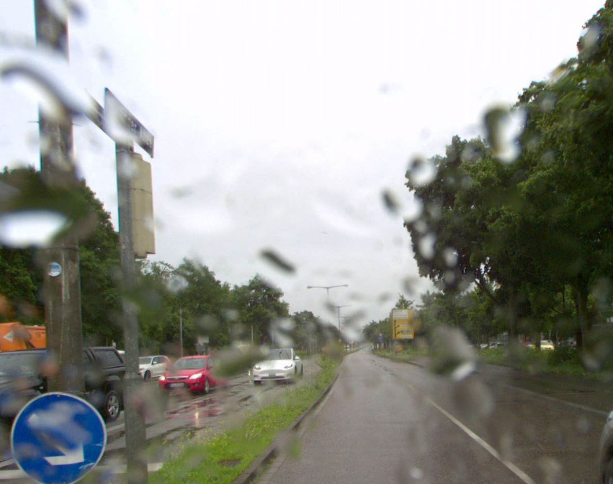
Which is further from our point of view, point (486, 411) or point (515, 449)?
point (486, 411)

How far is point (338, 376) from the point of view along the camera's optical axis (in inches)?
975

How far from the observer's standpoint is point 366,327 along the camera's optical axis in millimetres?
68470

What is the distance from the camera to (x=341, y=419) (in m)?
10.0

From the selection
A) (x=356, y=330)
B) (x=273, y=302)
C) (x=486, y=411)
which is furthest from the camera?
(x=273, y=302)

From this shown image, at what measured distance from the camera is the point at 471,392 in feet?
48.6

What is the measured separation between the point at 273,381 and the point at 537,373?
11.8 m

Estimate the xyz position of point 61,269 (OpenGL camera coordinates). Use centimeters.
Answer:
(-2346, -302, -5132)

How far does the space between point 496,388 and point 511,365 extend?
470 inches

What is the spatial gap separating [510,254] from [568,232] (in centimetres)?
427

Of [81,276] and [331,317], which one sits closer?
[81,276]

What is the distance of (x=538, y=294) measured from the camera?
37390 mm

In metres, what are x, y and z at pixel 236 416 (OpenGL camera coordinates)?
(-1.18, -2.88, -8.12)

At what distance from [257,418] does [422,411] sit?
401cm

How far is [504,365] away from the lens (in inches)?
1103

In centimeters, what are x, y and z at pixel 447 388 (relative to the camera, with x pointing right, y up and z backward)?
(512, -517, -1703)

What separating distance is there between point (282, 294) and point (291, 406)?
5767 centimetres

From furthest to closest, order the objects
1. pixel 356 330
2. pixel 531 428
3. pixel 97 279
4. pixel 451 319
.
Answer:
pixel 356 330
pixel 97 279
pixel 451 319
pixel 531 428

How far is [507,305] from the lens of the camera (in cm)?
2902

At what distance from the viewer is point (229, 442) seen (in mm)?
6450

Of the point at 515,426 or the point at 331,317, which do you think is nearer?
the point at 515,426

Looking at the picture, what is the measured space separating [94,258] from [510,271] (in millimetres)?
44346

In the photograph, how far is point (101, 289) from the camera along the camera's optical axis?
53243 mm
